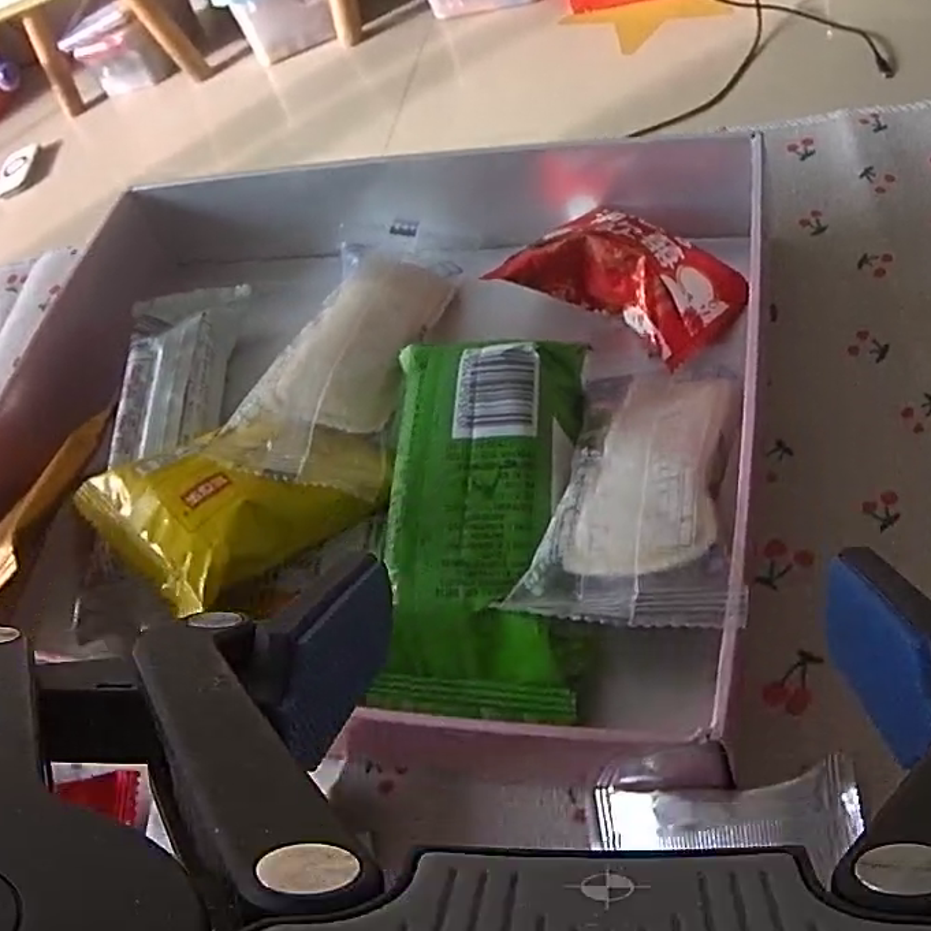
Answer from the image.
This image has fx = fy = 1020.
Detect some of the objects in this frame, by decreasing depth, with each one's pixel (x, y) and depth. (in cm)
red snack packet: [677, 294], 30.8 cm
clear plastic snack packet: [342, 372], 28.9 cm
yellow snack packet: [235, 505], 25.6 cm
green snack packet: [487, 434], 25.5 cm
clear plastic snack packet: [635, 536], 22.1 cm
clear plastic snack packet: [818, 811], 21.0 cm

